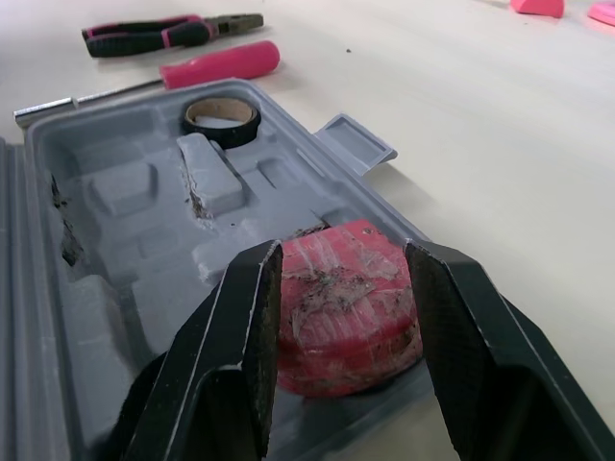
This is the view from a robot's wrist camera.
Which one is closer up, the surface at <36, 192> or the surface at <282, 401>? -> The surface at <282, 401>
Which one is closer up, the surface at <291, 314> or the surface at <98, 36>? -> The surface at <291, 314>
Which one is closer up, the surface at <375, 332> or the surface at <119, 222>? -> The surface at <375, 332>
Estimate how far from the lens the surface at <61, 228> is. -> 140 mm
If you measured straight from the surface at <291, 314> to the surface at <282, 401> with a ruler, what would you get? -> 23 mm
